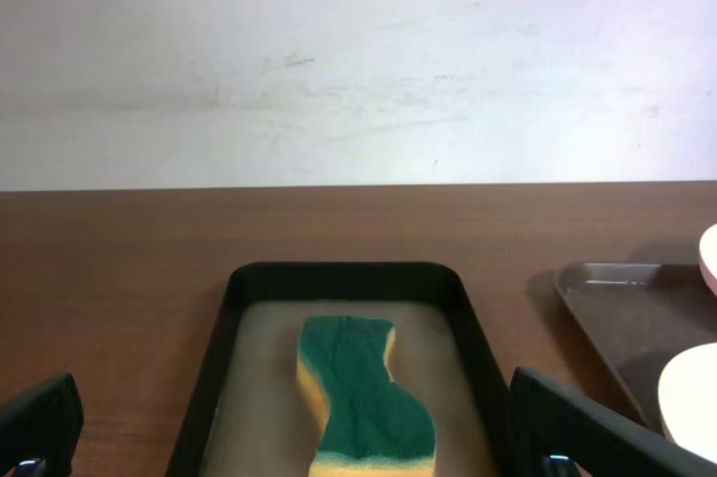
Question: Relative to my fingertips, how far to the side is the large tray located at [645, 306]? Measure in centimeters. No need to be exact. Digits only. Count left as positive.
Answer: -30

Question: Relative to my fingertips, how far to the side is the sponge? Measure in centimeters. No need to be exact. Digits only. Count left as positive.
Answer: -5

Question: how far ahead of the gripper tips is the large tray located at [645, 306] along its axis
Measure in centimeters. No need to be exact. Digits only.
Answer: 24

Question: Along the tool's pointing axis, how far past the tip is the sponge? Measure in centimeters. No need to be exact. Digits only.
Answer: 10

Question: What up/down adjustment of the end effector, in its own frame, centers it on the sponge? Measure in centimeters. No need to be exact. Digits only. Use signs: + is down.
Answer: 13

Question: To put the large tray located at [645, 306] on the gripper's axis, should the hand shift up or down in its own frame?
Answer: down

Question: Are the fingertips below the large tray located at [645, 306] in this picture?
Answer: yes

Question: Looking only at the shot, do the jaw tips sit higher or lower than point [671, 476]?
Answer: higher

